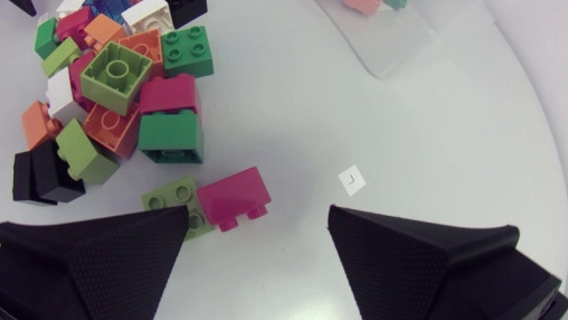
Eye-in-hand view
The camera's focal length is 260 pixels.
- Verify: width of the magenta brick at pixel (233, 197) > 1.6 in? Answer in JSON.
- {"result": false}
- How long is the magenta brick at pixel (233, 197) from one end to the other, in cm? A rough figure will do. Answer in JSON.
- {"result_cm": 3}
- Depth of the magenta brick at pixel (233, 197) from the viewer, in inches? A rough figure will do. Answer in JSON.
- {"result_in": 5}
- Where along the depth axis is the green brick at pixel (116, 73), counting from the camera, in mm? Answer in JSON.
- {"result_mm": 125}
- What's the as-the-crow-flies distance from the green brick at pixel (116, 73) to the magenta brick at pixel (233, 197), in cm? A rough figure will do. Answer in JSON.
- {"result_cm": 10}
